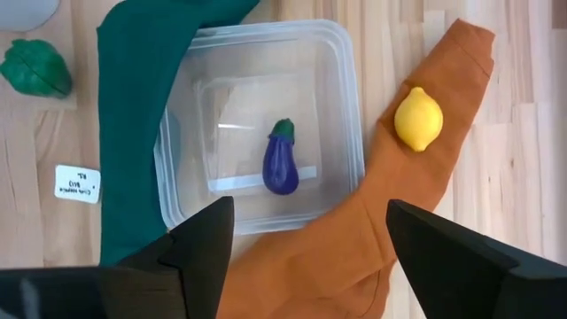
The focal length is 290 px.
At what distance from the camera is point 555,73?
1.022 feet

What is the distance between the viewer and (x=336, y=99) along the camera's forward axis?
0.27 m

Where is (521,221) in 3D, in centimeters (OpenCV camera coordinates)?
(26.7, 6.5, 31.5)

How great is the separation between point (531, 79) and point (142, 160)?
1.330 ft

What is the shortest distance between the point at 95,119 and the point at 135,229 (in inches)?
5.06

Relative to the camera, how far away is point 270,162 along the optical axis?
277 mm

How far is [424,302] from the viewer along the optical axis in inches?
3.39

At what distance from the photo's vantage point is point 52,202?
0.989 feet

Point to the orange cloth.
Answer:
(354, 248)

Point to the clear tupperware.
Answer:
(178, 133)

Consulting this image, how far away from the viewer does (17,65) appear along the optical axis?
0.25 m

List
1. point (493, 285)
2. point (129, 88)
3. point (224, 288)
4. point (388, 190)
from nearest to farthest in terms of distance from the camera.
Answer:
point (493, 285), point (129, 88), point (388, 190), point (224, 288)

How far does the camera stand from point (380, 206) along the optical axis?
0.789ft

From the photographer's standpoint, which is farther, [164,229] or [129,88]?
[164,229]

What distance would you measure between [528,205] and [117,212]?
43.3 cm

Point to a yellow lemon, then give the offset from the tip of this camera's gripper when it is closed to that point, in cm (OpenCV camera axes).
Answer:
(418, 120), offset (12.1, -5.9, 16.4)

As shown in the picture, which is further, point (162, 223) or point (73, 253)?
point (73, 253)

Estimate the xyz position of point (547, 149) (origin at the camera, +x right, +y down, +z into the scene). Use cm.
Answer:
(29.5, -1.4, 31.4)

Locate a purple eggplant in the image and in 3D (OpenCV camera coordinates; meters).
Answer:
[282,164], at (0.001, 0.002, 0.273)

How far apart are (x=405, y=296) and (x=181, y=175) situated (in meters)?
0.28

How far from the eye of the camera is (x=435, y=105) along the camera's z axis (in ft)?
0.90
